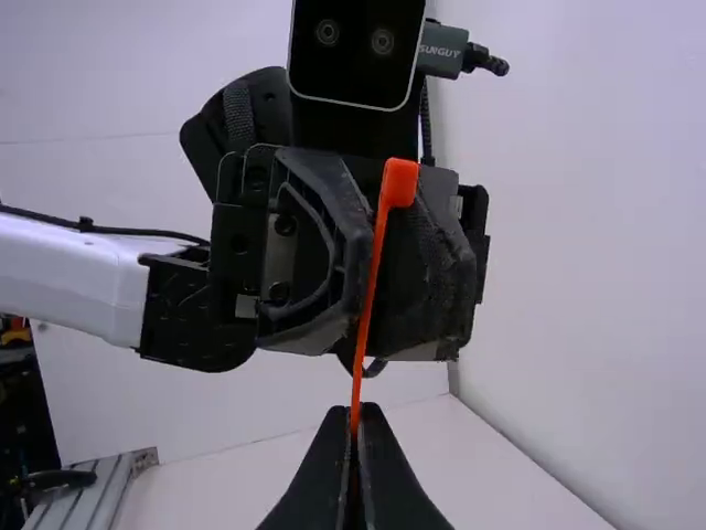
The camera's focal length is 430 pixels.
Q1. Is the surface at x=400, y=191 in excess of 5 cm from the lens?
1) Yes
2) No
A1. 1

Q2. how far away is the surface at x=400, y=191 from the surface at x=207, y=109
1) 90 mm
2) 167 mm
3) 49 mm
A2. 2

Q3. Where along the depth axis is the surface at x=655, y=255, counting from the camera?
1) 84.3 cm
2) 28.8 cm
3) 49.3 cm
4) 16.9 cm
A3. 3

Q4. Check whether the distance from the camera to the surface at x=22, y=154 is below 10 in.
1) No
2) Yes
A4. 1

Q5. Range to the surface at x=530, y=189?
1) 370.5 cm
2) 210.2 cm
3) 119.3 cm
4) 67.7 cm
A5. 4

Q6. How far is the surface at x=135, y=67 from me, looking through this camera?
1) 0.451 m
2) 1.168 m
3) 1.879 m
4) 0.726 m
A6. 4

